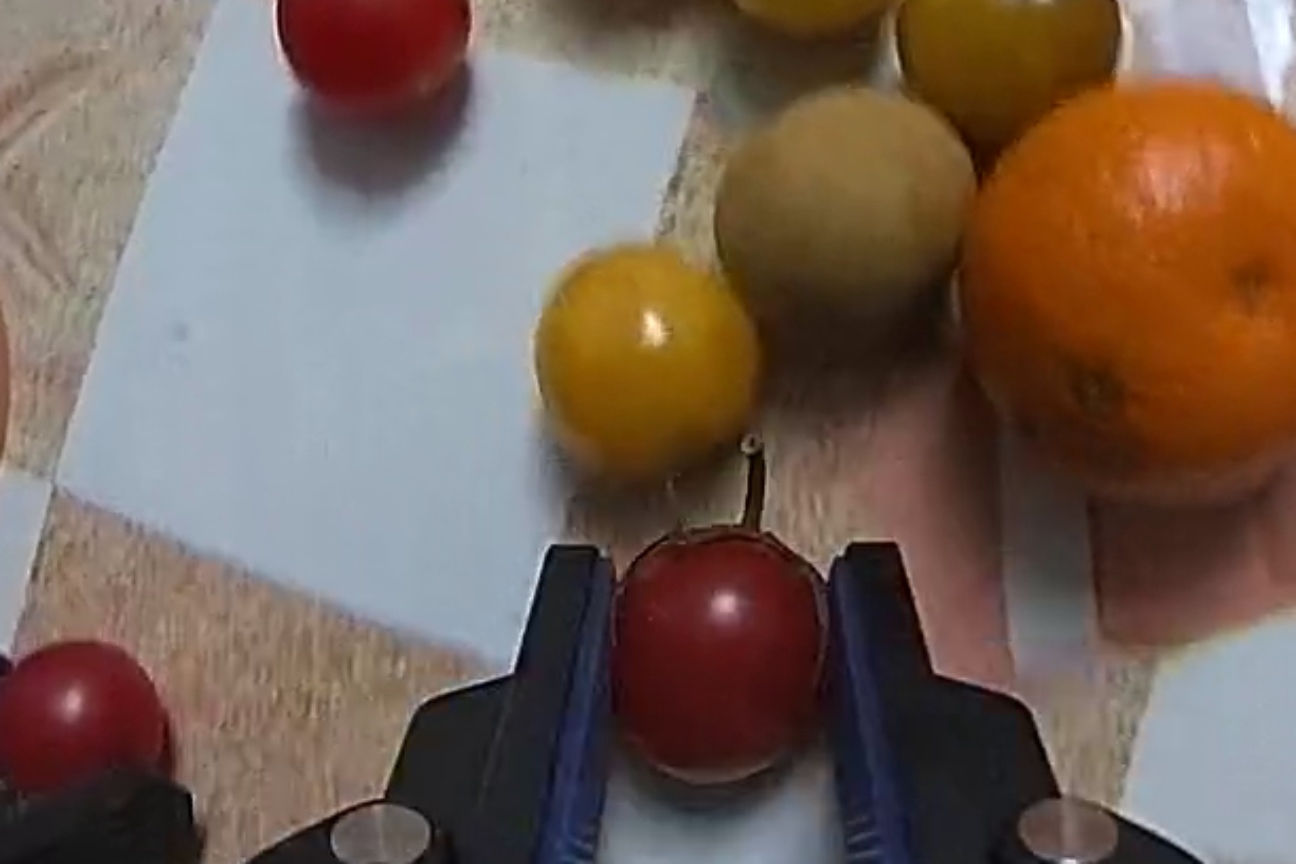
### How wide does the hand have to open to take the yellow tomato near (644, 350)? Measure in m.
0.021 m.

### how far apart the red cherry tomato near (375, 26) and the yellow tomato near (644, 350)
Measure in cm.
4.7 cm.

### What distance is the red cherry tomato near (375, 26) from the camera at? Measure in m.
0.136 m.

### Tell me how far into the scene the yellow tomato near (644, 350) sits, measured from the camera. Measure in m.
0.124 m.

